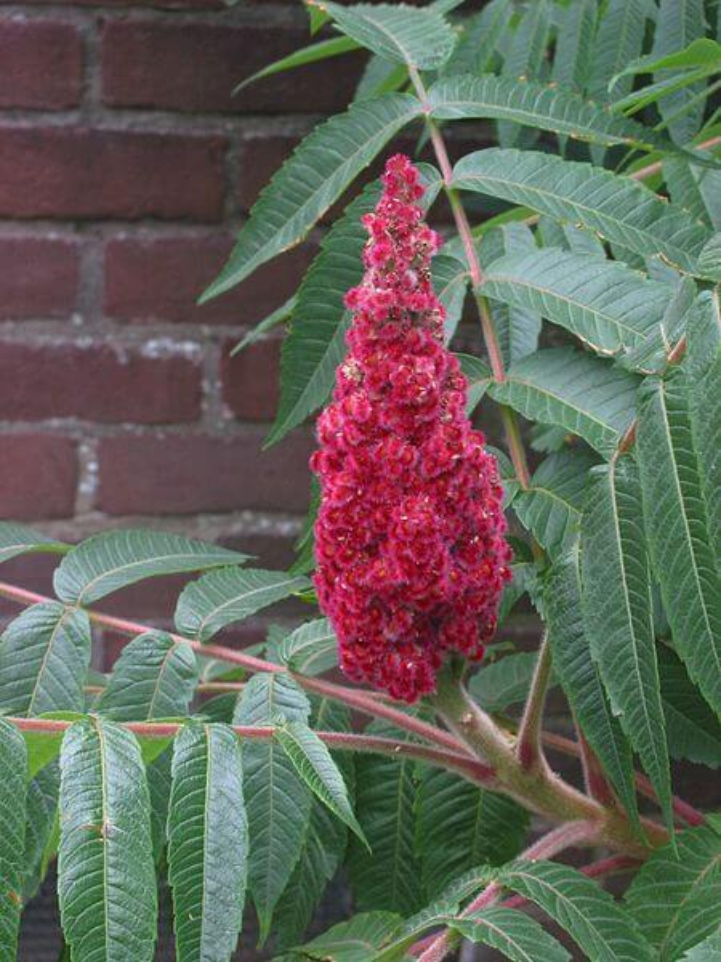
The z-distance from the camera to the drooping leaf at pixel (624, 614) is 76.0 centimetres.
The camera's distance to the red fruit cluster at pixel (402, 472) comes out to 76.0 centimetres.
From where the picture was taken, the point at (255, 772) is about 81.2 centimetres away.
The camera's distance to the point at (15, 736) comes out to 72.6 centimetres.
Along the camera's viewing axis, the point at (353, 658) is 78.1 centimetres out.
